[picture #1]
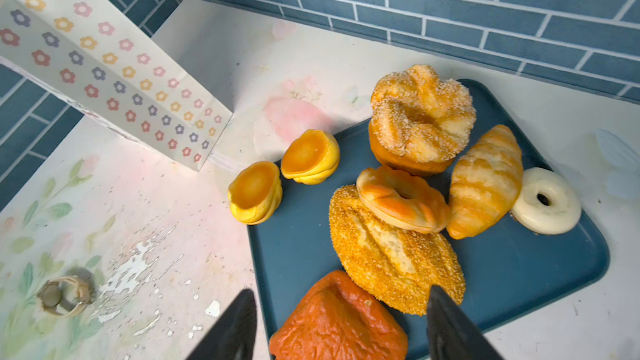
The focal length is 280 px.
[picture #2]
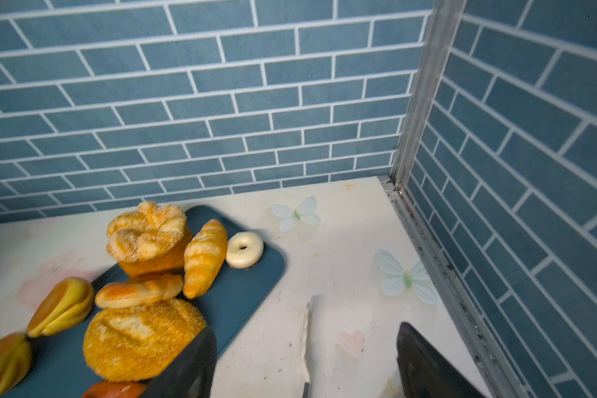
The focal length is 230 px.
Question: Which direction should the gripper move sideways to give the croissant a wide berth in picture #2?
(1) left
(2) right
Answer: 2

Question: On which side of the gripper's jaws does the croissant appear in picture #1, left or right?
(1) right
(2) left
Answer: 1

